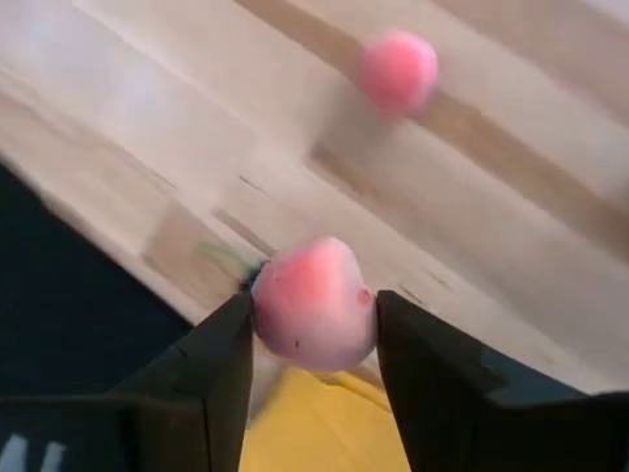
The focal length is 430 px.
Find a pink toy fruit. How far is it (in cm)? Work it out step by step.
Pixel: (397, 74)
Endpoints: (398, 32), (398, 114)
Size in pixels = 114 - 32 = 82 px
Actual size ≈ 3.2 cm
Distance from the camera = focal length × actual size / size in pixels = 430 × 3.2 / 82 = 16.8 cm
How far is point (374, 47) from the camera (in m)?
0.165
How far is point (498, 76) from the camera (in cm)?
18.0
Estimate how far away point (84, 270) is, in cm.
22.2
